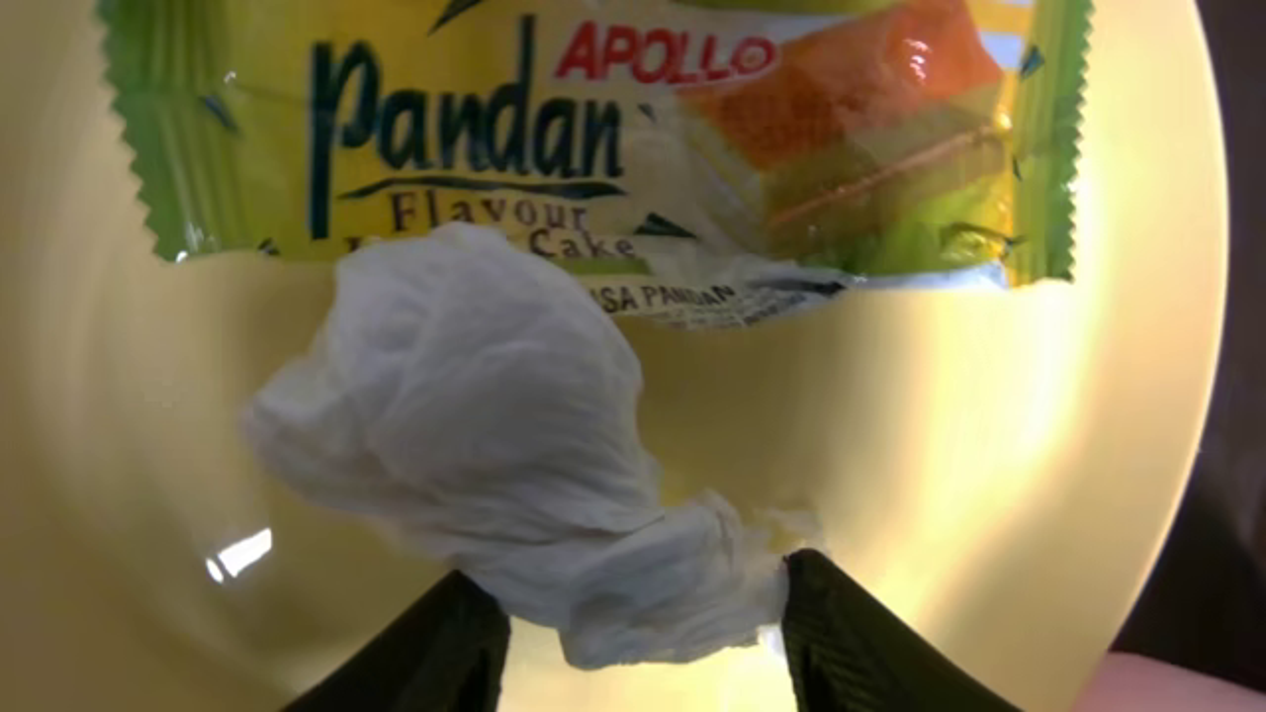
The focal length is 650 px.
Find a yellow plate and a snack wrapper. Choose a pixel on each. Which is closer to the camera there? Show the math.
Yellow plate: at (978, 422), depth ≈ 12.3 cm
Snack wrapper: at (748, 155), depth ≈ 8.8 cm
Depths: 8.8 < 12.3
Answer: snack wrapper
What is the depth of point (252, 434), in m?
0.080
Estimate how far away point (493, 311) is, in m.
0.078
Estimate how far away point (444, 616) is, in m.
0.075
